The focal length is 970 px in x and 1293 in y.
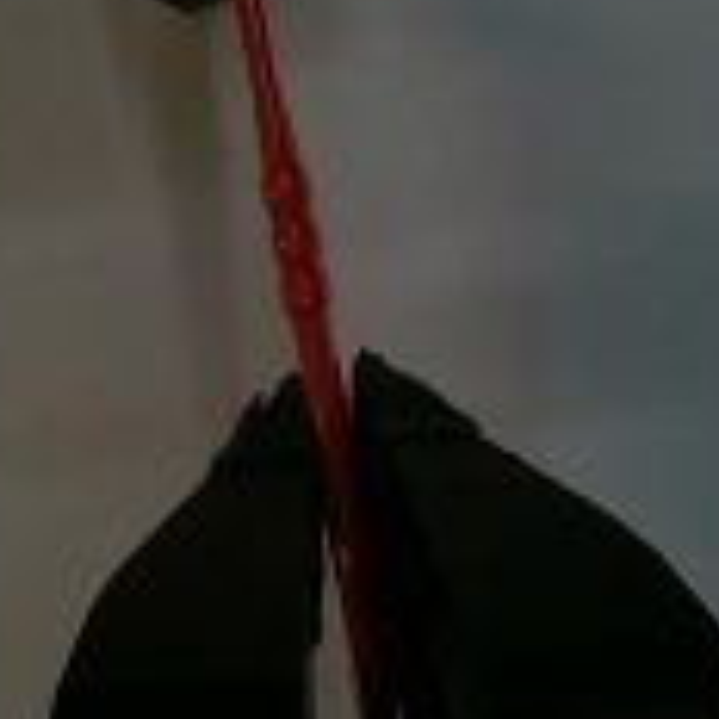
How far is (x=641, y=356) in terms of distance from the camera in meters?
0.181

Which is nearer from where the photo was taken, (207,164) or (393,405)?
(393,405)

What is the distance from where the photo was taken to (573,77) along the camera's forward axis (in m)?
0.176

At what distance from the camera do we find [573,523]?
0.093 meters

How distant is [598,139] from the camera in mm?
177

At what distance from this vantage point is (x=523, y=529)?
0.301 feet

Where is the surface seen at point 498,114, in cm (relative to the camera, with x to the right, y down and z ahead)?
(2.5, -3.4, 17.7)

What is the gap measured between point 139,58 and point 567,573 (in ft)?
0.415

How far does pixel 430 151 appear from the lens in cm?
17.9

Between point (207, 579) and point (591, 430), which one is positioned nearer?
point (207, 579)

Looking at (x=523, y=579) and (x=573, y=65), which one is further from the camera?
(x=573, y=65)

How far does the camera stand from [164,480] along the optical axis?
0.191 meters

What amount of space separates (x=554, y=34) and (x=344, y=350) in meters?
0.058

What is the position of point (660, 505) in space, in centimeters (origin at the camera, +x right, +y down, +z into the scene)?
(5.6, 2.0, 18.4)

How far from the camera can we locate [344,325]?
184 mm

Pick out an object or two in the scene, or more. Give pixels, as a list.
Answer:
- knife [251, 3]

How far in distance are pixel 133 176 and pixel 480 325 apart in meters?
0.069
